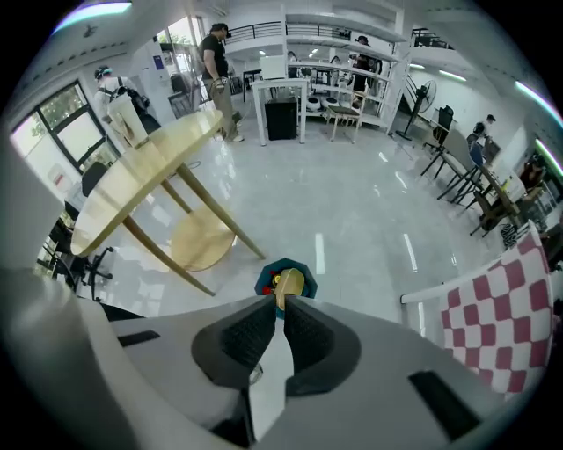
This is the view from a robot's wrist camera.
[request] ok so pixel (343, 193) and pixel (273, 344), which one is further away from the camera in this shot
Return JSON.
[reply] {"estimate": "pixel (343, 193)"}
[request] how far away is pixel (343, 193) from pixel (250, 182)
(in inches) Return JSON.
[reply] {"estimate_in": 33.2}
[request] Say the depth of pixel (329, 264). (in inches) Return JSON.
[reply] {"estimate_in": 30.2}
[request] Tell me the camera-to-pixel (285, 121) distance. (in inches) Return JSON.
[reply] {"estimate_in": 55.2}
